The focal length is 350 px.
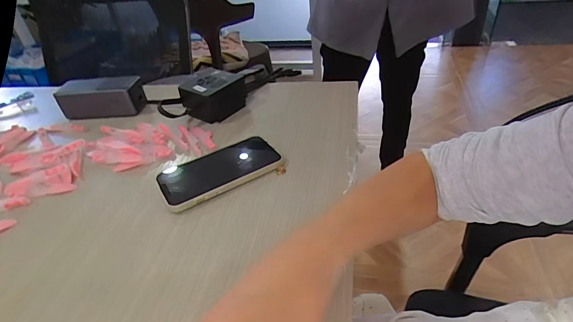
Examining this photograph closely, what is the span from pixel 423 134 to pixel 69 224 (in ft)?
5.383

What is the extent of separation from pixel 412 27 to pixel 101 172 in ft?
2.955

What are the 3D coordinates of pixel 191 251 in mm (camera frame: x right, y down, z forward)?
(-90, 86, 330)

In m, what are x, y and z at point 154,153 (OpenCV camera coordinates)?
(-0.171, -0.010, 0.452)

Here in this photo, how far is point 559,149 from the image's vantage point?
0.241 m

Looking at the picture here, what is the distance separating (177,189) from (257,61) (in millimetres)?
1149

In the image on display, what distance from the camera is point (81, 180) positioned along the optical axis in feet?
1.432

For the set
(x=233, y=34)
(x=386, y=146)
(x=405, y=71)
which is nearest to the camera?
(x=405, y=71)

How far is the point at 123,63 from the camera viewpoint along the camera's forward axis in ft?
5.561

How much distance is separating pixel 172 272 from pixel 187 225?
2.00 inches

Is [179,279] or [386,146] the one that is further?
[386,146]

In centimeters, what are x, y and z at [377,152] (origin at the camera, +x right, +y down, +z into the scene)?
(42.0, -3.8, 159.5)

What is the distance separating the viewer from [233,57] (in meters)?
1.323

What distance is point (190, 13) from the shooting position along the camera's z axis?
89.0 centimetres

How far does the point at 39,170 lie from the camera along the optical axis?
433 mm

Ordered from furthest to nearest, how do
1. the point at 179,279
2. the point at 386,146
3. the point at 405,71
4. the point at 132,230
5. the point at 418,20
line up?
the point at 386,146 → the point at 405,71 → the point at 418,20 → the point at 132,230 → the point at 179,279

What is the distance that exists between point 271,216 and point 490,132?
217 millimetres

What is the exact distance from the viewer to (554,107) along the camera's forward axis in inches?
10.31

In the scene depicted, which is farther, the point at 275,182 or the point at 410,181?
the point at 275,182

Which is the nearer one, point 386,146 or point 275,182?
point 275,182

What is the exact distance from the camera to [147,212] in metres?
0.378

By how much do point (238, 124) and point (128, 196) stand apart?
17.3 centimetres

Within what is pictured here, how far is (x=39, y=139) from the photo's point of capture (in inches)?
20.57
